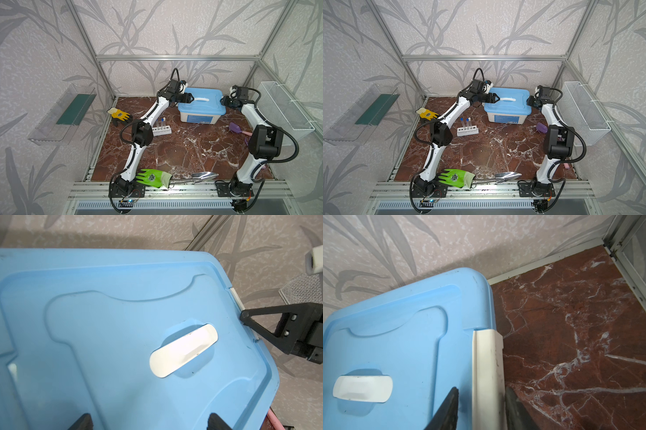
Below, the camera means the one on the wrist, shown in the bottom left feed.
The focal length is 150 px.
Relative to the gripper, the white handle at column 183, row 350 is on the right.
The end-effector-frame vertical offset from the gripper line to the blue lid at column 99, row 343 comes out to 3.1 centimetres up.
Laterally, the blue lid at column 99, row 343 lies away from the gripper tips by 3.8 centimetres to the left.
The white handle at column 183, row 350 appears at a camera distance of 15.6 centimetres.
